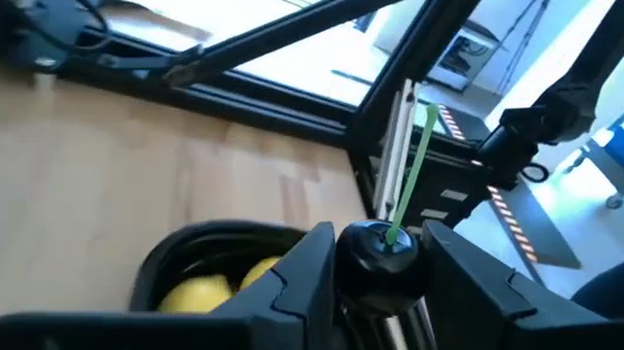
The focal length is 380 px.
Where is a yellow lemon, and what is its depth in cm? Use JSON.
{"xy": [200, 293], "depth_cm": 21.8}
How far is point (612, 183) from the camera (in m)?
2.593
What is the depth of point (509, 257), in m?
1.734
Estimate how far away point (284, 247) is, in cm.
27.2
